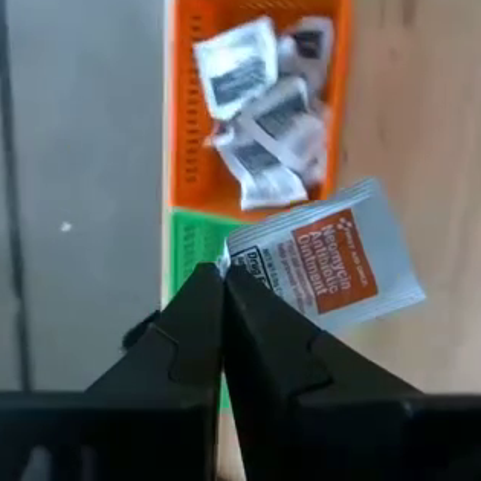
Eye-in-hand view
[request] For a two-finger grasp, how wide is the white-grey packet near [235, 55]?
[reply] Approx. 4.8 cm
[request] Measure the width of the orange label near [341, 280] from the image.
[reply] Approx. 1.4 cm
